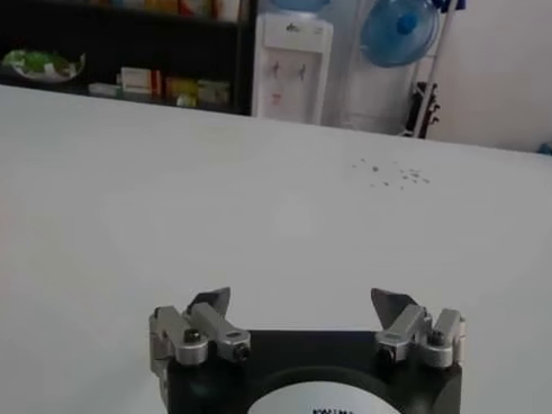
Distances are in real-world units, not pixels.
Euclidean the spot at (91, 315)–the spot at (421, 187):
15.7 in
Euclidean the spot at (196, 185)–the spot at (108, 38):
69.6 in
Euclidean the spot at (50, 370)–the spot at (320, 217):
10.5 in
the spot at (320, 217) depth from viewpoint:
15.5 in
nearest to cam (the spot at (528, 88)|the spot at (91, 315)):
the spot at (91, 315)
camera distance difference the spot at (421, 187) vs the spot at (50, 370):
10.0 in
